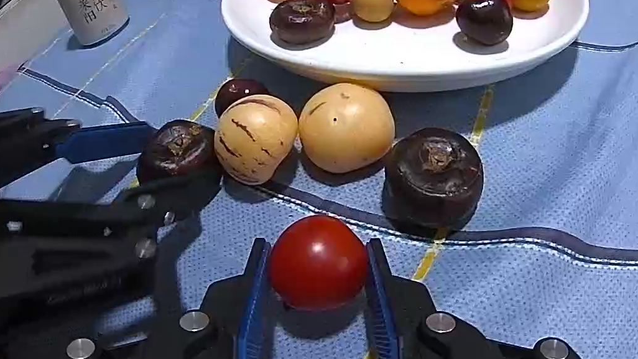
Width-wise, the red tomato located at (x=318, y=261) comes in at 29 mm.
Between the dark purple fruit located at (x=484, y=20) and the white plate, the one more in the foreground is the dark purple fruit.
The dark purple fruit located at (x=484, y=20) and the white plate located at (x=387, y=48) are 61 mm apart.
